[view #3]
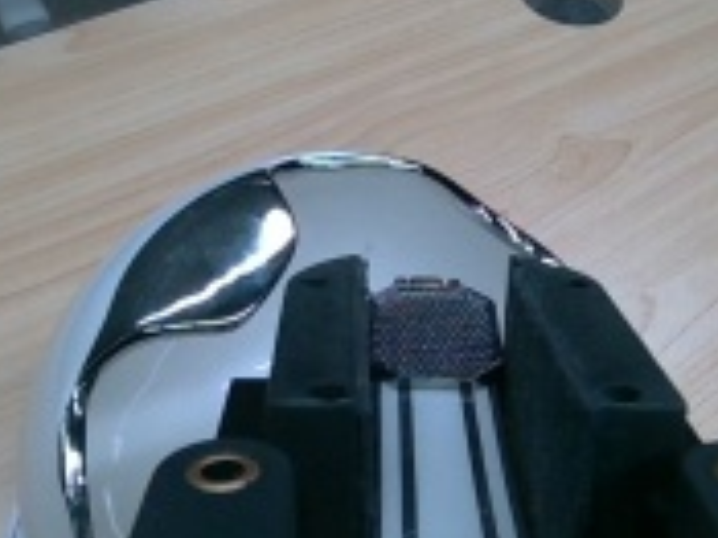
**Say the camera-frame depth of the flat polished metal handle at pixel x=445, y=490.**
Approx. 0.088 m.

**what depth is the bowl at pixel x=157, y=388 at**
Approx. 0.161 m.

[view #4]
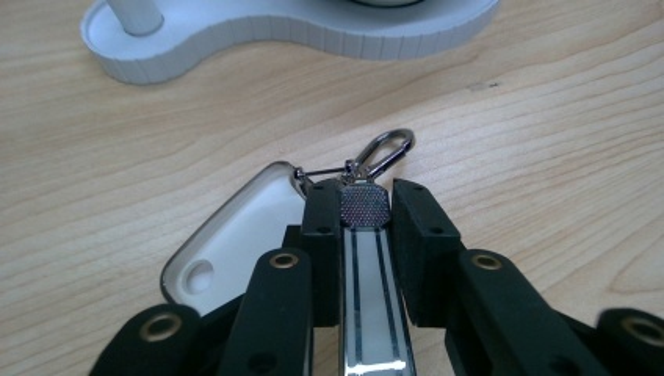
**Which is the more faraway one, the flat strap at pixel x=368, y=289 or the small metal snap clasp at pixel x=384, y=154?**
The small metal snap clasp.

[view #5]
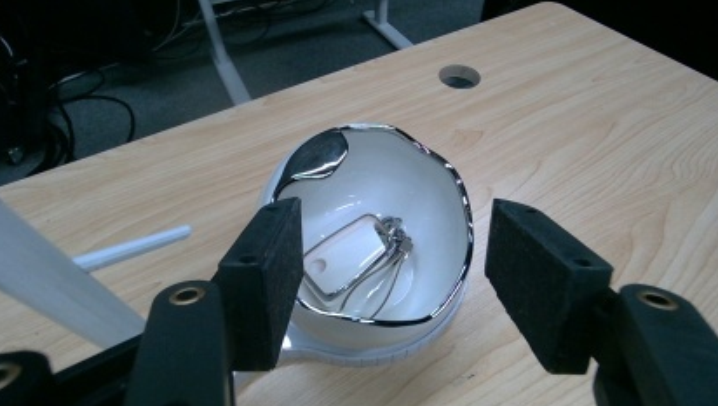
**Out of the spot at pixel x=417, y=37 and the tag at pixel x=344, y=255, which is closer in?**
The tag at pixel x=344, y=255.

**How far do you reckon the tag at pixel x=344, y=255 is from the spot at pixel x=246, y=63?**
Approx. 1.639 m.

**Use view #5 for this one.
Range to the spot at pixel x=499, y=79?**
Approx. 0.449 m.

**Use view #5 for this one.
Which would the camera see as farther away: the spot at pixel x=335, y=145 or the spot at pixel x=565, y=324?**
The spot at pixel x=335, y=145.

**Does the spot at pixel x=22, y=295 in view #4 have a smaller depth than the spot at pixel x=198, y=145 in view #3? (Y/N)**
Y.

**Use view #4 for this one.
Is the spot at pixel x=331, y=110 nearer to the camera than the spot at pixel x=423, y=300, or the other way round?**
The spot at pixel x=423, y=300.

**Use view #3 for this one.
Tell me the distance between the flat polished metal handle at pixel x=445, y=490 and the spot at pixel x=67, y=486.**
Approx. 0.091 m.

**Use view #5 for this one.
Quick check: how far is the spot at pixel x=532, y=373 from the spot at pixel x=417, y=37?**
Approx. 1.834 m.

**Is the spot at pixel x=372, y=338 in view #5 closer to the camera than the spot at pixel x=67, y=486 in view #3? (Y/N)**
N.

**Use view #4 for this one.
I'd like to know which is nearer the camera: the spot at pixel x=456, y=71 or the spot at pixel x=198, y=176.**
The spot at pixel x=198, y=176.

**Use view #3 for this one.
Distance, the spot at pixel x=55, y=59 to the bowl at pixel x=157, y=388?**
Approx. 0.257 m.

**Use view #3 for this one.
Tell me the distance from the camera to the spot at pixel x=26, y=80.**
Approx. 0.366 m.

